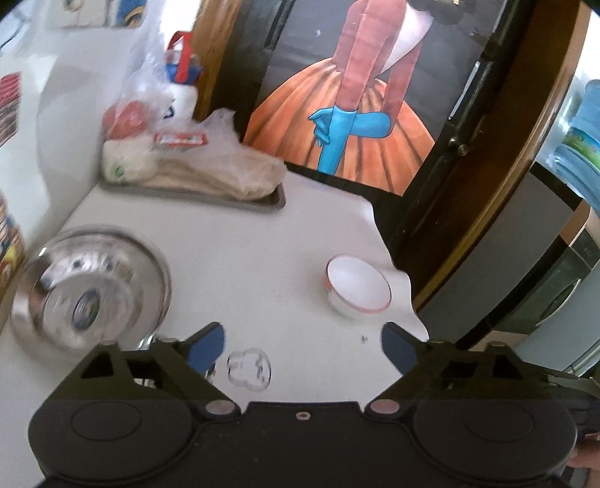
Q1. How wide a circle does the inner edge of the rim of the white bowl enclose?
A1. 3.2 inches

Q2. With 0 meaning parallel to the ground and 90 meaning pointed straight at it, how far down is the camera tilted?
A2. 36°

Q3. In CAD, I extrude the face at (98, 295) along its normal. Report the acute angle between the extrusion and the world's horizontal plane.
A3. 88°

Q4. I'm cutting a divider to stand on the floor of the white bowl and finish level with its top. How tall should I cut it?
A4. 0.9 inches

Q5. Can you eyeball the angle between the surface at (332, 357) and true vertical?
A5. 90°

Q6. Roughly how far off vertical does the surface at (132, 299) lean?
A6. 63°

